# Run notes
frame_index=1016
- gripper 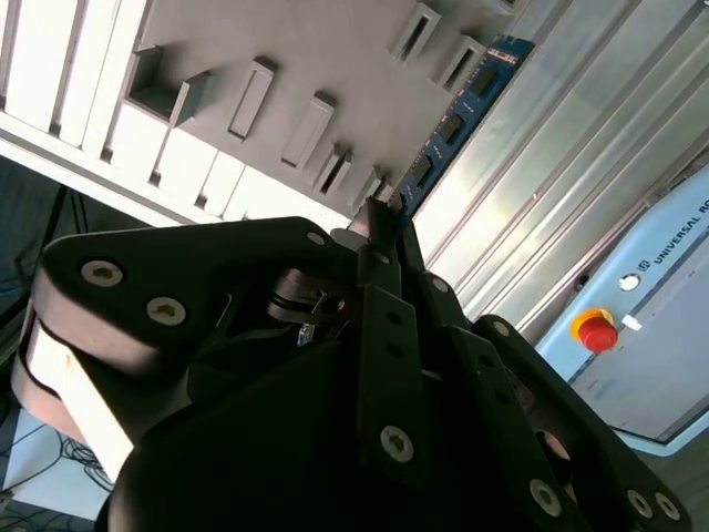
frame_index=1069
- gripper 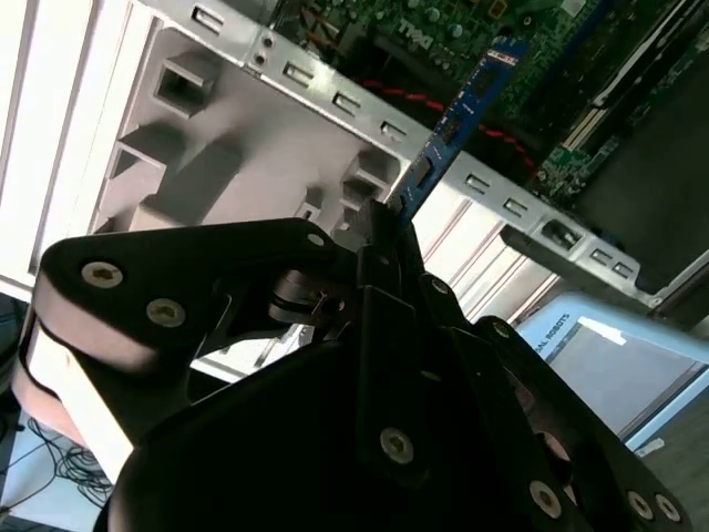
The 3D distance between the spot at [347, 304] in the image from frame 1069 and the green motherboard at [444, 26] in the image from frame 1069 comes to 0.264 metres.
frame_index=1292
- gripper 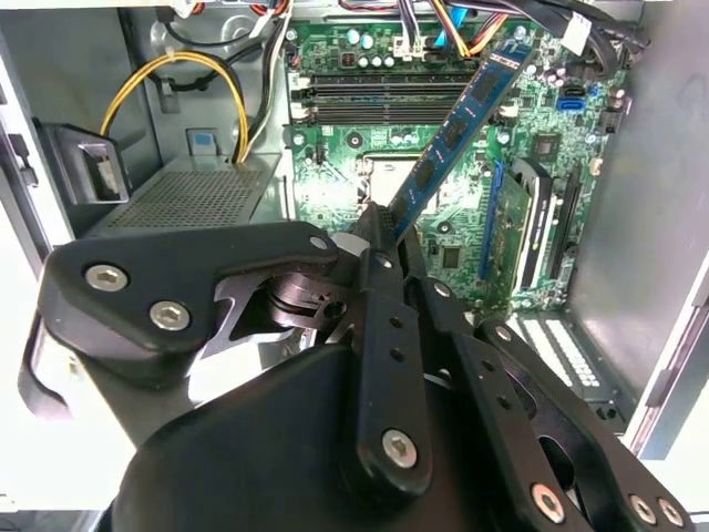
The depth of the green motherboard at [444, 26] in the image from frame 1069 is 0.298 metres.
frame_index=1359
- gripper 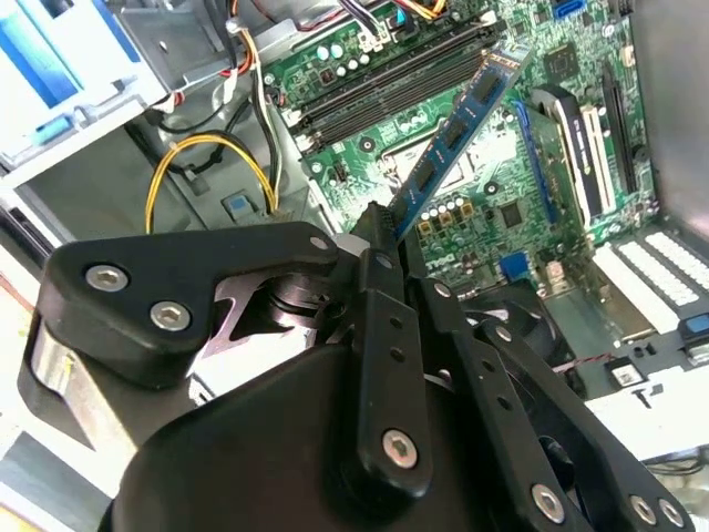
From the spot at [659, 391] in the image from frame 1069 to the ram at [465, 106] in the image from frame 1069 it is 0.478 metres.
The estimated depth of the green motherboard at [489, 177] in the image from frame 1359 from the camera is 0.348 metres.
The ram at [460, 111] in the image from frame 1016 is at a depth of 0.147 metres.
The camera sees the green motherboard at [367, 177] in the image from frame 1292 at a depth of 0.349 metres.
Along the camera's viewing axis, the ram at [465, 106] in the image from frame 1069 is 0.143 metres out.
